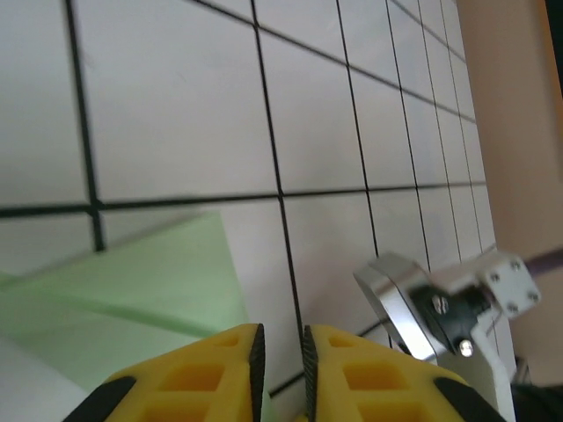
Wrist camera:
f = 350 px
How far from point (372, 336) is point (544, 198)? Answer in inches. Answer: 19.4 in
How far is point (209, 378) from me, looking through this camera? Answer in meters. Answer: 0.072 m
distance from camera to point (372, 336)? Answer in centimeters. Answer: 25.0 cm
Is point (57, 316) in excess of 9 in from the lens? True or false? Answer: false
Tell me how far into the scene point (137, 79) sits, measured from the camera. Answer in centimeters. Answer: 14.3 cm
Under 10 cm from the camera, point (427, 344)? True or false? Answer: false
